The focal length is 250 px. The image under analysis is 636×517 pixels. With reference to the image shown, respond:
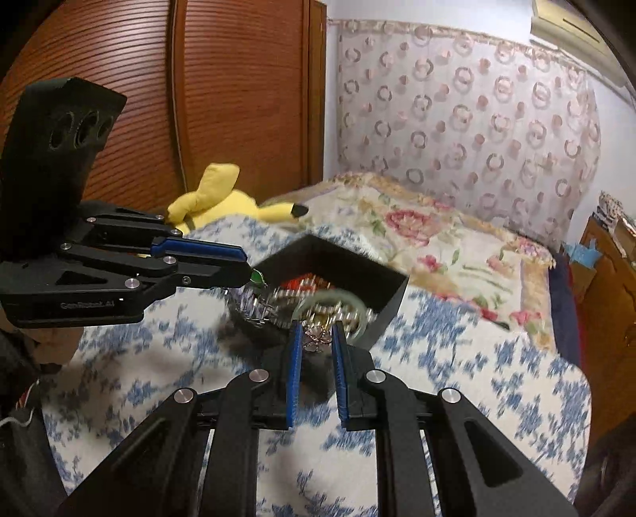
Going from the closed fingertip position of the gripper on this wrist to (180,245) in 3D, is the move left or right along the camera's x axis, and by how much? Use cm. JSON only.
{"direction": "left", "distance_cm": 8.2}

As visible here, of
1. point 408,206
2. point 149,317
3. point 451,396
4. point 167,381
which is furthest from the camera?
point 408,206

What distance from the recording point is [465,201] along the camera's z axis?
1678 millimetres

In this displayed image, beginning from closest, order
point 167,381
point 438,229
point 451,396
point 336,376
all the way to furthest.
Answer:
point 451,396 < point 336,376 < point 167,381 < point 438,229

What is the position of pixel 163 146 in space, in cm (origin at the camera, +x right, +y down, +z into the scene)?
(-55.5, -44.1, 67.8)

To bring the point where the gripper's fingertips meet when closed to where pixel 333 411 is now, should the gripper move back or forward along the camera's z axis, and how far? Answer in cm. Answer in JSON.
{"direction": "forward", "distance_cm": 5.0}

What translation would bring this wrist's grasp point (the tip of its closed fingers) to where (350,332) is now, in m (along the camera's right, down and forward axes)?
(0.031, 0.024, 0.097)

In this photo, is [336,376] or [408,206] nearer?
[336,376]

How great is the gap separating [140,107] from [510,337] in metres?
1.083

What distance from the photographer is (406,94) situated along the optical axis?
1.504 m

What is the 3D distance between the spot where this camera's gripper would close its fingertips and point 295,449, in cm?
10.8

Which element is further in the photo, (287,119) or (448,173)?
(448,173)

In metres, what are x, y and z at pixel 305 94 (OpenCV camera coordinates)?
(-0.059, -0.916, 1.054)

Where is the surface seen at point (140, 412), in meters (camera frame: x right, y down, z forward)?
(-0.167, 0.137, 0.158)

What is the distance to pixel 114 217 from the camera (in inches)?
4.78

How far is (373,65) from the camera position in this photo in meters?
1.486

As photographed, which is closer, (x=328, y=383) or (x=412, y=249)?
(x=328, y=383)

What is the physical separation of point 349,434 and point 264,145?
115.6cm

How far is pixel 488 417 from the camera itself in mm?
153

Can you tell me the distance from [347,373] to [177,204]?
64.7 cm

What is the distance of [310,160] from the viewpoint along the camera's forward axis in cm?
134.6

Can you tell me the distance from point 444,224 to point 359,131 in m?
1.364

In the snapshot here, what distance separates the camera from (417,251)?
85.3 cm

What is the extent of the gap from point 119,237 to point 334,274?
0.222 m

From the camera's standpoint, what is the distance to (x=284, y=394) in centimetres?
7.4

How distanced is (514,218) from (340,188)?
1.470m

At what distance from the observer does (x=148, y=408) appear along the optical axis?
162 mm
